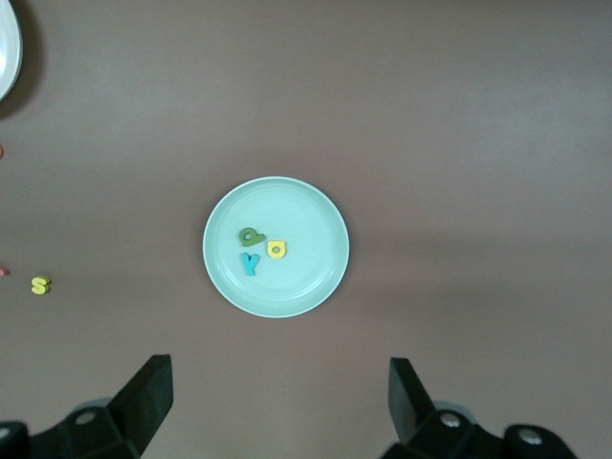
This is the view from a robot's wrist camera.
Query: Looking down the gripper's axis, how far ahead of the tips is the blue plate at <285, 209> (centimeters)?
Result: 35.9 cm
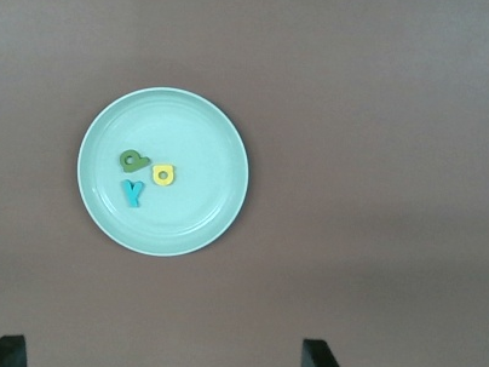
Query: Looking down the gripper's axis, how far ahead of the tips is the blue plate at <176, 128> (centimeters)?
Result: 40.3 cm
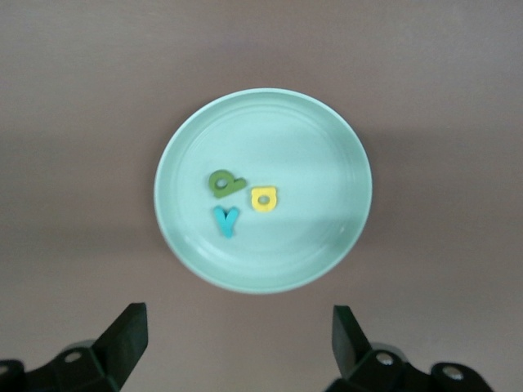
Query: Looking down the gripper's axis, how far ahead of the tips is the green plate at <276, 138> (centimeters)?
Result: 14.0 cm
